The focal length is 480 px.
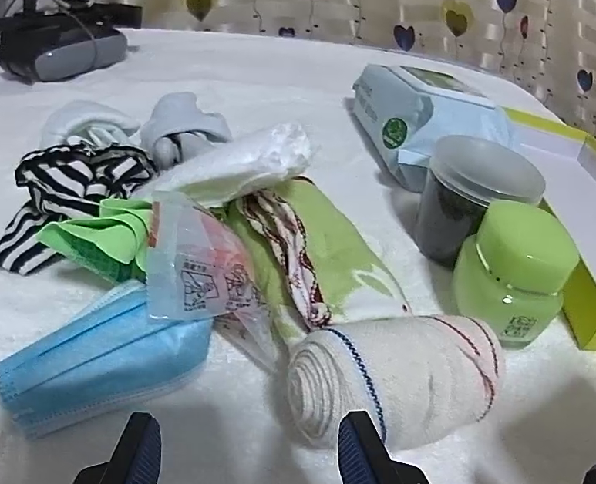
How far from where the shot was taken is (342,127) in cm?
40.0

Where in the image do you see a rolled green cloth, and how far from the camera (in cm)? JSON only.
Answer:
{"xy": [325, 247], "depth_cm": 21.6}

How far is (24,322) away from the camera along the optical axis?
0.635 ft

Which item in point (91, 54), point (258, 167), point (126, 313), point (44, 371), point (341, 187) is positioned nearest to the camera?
point (44, 371)

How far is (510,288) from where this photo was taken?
200 mm

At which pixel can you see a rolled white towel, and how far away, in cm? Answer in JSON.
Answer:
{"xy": [395, 383], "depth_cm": 14.5}

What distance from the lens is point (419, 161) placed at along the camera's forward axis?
0.990 feet

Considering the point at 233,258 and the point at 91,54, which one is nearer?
the point at 233,258

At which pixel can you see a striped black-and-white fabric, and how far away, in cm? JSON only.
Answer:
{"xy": [63, 186], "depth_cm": 20.4}

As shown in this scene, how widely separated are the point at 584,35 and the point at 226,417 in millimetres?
1047

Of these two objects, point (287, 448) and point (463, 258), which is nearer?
point (287, 448)

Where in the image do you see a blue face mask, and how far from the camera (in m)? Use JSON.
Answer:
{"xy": [102, 363], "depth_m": 0.151}

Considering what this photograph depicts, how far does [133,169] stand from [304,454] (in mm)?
166

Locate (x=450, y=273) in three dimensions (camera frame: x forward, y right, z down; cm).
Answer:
(26.6, 8.9, 1.7)

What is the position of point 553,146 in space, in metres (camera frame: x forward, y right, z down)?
(0.447, 0.271, -0.108)

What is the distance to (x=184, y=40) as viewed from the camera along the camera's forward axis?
1.891ft

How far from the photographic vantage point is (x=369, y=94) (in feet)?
1.253

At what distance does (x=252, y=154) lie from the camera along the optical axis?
0.206 m

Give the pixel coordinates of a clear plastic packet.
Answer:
[198,278]

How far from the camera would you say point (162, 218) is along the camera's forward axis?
6.94 inches

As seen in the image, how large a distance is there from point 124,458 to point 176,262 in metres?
0.091

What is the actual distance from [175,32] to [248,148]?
1.612 feet
